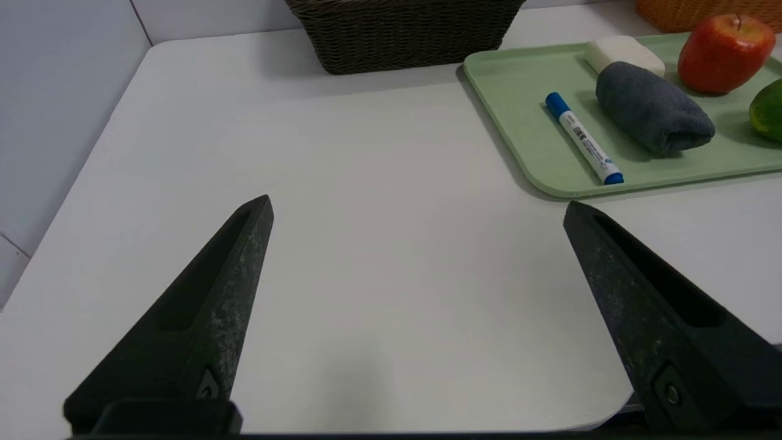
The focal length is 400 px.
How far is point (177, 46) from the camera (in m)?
0.583
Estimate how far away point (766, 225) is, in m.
0.314
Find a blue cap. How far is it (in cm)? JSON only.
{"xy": [555, 102], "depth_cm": 41.6}
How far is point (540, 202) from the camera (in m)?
0.339
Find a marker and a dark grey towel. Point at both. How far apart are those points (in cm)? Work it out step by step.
Marker: at (599, 159), depth ~ 35.1 cm
Dark grey towel: at (652, 110), depth ~ 35.3 cm
Gap in the image plane ~ 6.8 cm
Depth gap = 35.3 - 35.1 = 0.2 cm
Distance = sqrt(gap in the image plane**2 + depth gap**2) = sqrt(6.8**2 + 0.2**2) = 6.8 cm
